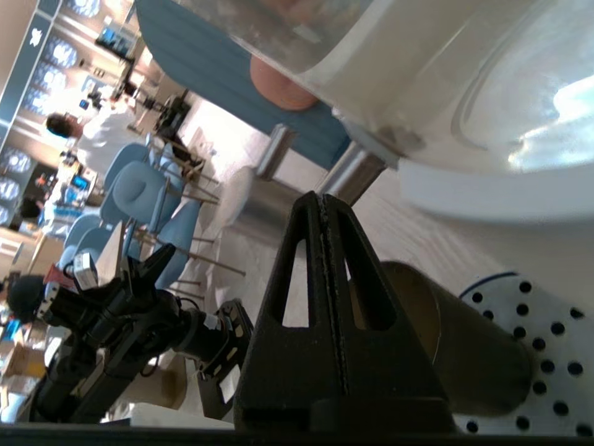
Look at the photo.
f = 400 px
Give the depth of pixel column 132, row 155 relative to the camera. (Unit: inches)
123.8
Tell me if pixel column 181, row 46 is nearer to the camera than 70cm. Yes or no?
No
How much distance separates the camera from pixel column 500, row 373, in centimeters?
24.4
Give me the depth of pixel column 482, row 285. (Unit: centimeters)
32.2
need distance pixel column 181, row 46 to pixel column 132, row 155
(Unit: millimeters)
2359
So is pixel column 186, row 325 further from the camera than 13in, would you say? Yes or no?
Yes
